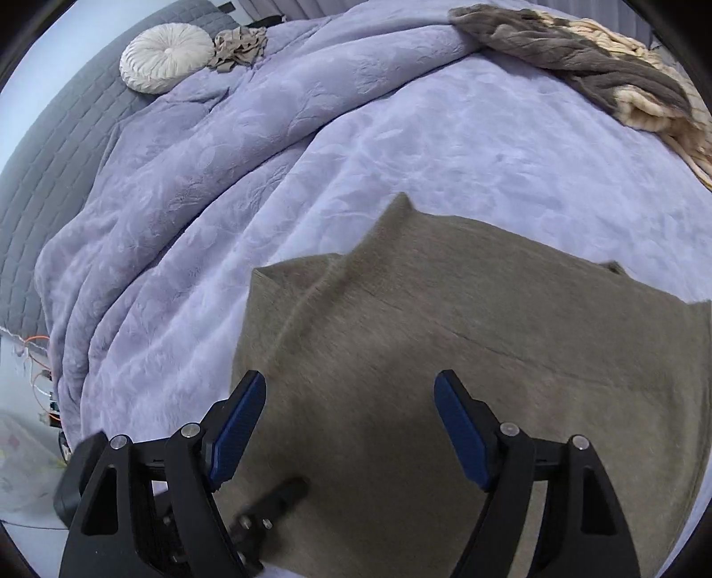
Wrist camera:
[request] Measure how much further back the lavender blanket at (445, 134) is relative to the spot at pixel (545, 299).
[reply] 6.6 cm
[request] is the spot at pixel (337, 186) closer than 50 cm to the camera
Yes or no?
[reply] yes
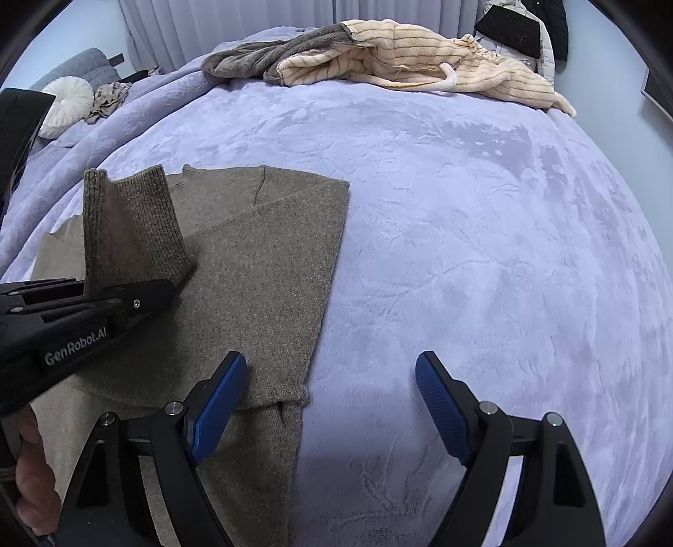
[request] is the spot at pixel (318, 203) closer than 8.1 cm to the camera
Yes or no?
[reply] no
